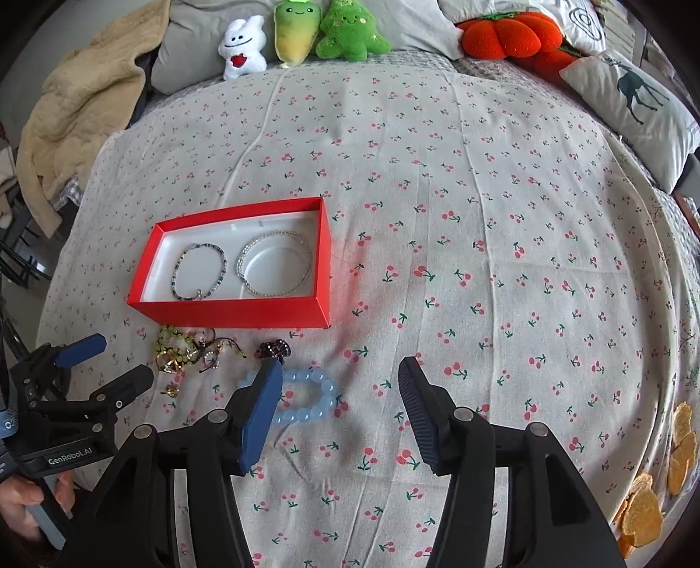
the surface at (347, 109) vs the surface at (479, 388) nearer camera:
The surface at (479, 388)
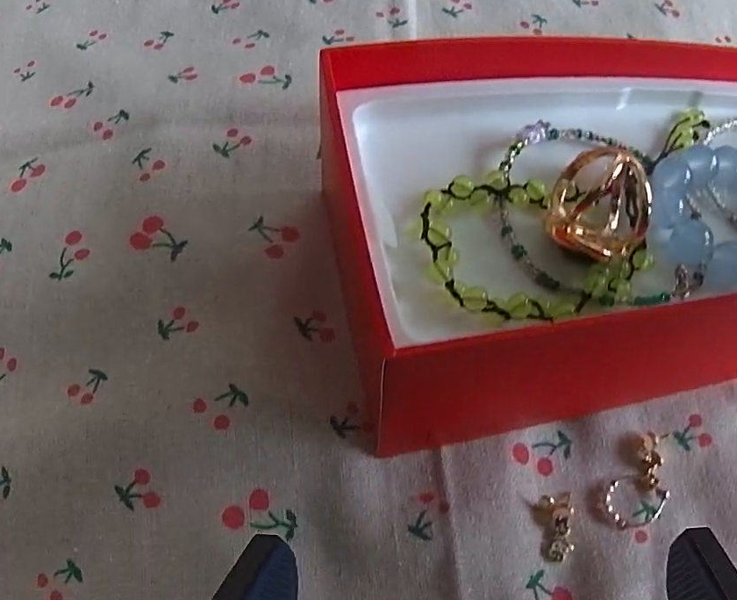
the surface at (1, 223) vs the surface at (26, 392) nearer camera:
The surface at (26, 392)
